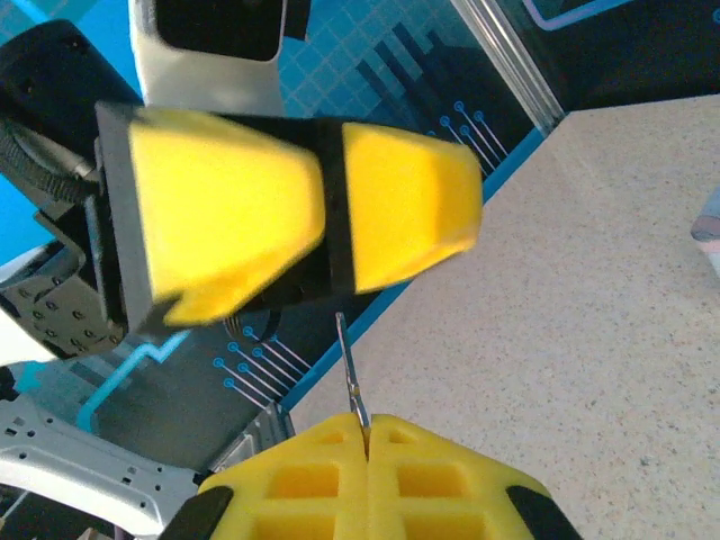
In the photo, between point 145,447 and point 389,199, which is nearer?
point 389,199

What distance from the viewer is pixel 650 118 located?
23.24 inches

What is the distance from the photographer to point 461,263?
677 millimetres

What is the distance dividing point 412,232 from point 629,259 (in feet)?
1.44

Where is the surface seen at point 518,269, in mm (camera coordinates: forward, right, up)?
(572, 203, 7)

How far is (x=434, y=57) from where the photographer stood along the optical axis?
0.75m

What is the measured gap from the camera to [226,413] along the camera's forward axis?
783 millimetres

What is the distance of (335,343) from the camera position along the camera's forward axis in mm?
807

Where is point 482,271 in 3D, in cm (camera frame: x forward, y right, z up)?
(62.6, 17.1, 0.4)

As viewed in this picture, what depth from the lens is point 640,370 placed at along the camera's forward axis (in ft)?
1.22

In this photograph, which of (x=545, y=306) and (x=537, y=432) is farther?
(x=545, y=306)

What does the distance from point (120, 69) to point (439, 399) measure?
0.61 meters

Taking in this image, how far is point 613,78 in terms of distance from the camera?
26.10 inches

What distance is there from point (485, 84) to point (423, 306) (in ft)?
1.41

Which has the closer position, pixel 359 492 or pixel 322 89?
pixel 359 492

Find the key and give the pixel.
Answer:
(349,360)

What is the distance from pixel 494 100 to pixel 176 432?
0.82 meters

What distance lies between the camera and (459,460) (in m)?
0.07
